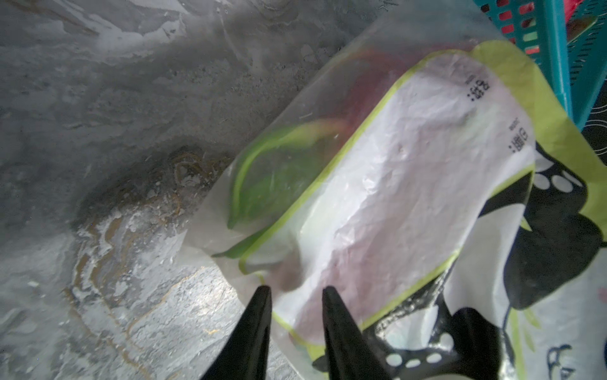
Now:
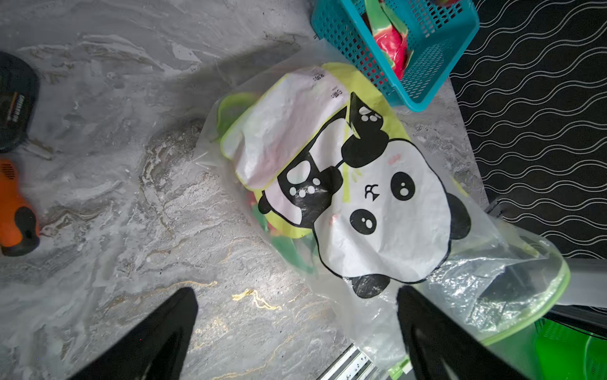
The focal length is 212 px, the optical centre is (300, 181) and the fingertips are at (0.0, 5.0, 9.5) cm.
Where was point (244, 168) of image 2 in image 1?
[293, 301]
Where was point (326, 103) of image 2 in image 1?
[498, 167]
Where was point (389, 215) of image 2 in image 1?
out of view
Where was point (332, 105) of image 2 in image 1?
[506, 172]
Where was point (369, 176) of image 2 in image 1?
[552, 325]
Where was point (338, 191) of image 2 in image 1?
[500, 372]
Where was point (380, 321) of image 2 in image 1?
out of view
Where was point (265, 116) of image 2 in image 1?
[346, 191]
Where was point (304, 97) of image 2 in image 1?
[440, 145]
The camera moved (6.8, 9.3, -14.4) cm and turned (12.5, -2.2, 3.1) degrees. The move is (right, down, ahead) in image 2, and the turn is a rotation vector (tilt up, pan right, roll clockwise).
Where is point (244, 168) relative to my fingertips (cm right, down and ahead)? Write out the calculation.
In image 1: (293, 301)
Lens distortion: small
Corrected for the turn = (293, 301) rotated by (-12.5, 2.2, -3.1) degrees = (310, 372)
Parallax in y = 372 − 168 = 204 px
Pixels from centre = 372 − 181 = 191 px
Depth = (focal length × move down − pixels from centre × move ahead) / parallax = (212 × 9.3 − 191 × (-14.4)) / 204 = (1971.6 − (-2750.4)) / 204 = 4722 / 204 = 23.1 cm
Right of the camera ≈ -6.0 cm
Down from the camera ≈ -1.3 cm
Offset = (right, down, depth) − fingertips = (-6.0, -1.3, 23.1) − (0.0, 5.0, 9.5) = (-6.0, -6.3, 13.6) cm
Between the fingers? no
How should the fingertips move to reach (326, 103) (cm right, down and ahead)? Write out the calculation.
In image 1: (498, 167)
Lens distortion: small
Corrected for the turn = (498, 167) rotated by (-12.5, 2.2, -3.1) degrees = (515, 202)
Parallax in x = 515 − 326 = 189 px
Pixels from centre = 515 − 300 = 215 px
Depth = (focal length × move right − pixels from centre × move ahead) / parallax = (212 × 6.8 − 215 × (-14.4)) / 189 = (1441.6 − (-3096)) / 189 = 4537.6 / 189 = 24.0 cm
Right of the camera ≈ 3.0 cm
Down from the camera ≈ -8.3 cm
Offset = (right, down, depth) − fingertips = (3.0, -8.3, 24.0) − (0.0, 5.0, 9.5) = (3.0, -13.3, 14.5) cm
Between the fingers? no
